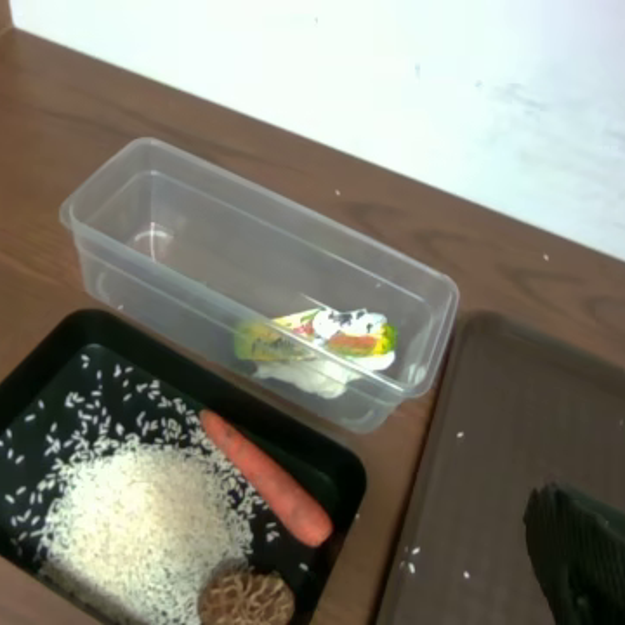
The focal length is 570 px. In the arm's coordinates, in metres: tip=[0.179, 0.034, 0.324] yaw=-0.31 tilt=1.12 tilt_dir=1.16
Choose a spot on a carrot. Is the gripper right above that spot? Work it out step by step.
Carrot: at (294, 506)
Going straight down, the gripper lands: below the picture
Gap right in the picture ≈ 0.083 m
Gap up in the picture ≈ 0.107 m
Picture right, in the arm's axes = (cos(yaw), sin(yaw)) = (cos(-0.31), sin(-0.31)) = (0.952, -0.305)
Picture up, in the arm's axes = (-sin(yaw), cos(yaw)) = (0.305, 0.952)
Move = gap right × picture right + gap up × picture up = 0.083 × (0.952, -0.305) + 0.107 × (0.305, 0.952) = (0.112, 0.077) m
Target = tip + move = (0.179, 0.034) + (0.112, 0.077) = (0.291, 0.111) m
Distance to move = √(0.112² + 0.077²) = 0.136 m
Lined up (within 0.02 m)? 0.136 ≥ 0.02, so no
